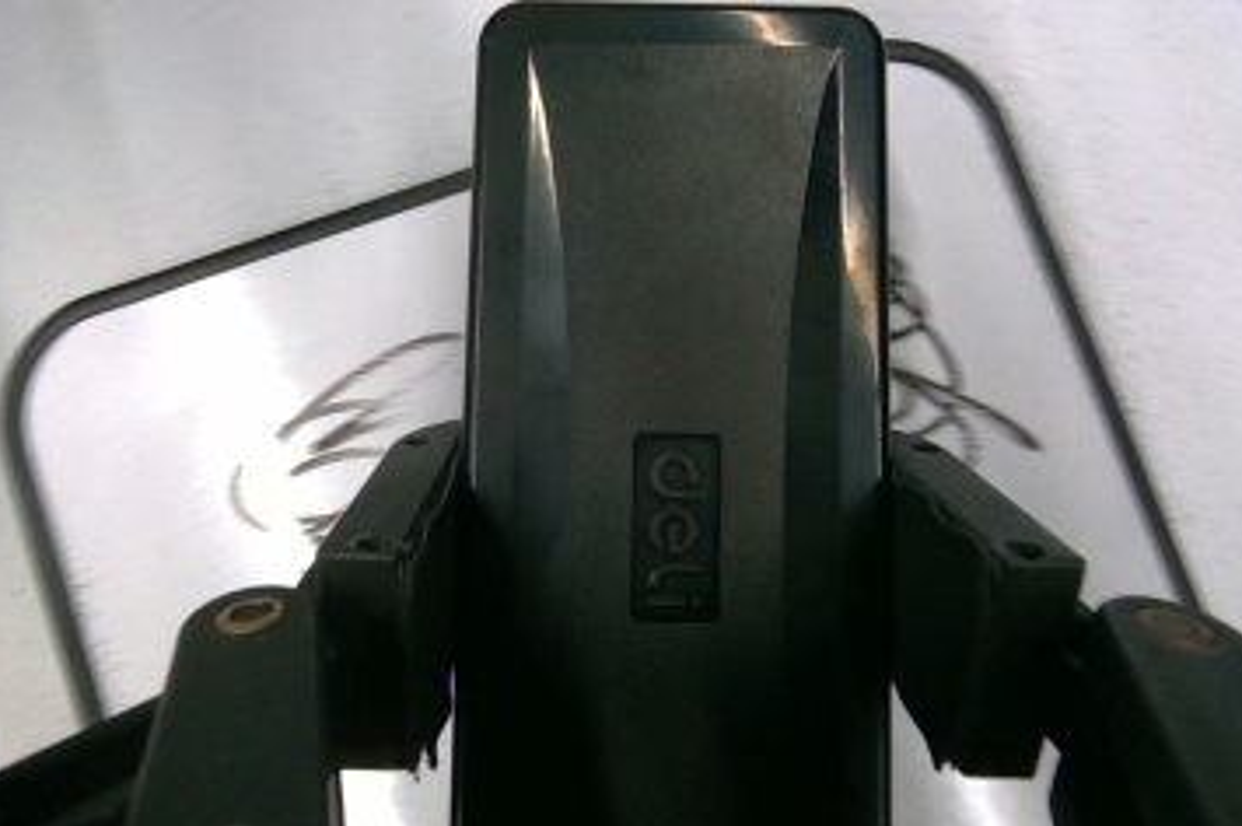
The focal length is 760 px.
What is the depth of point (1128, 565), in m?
0.11
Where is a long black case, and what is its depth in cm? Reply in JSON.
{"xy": [673, 645], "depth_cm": 7.6}
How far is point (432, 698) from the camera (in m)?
0.07
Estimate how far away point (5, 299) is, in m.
0.12
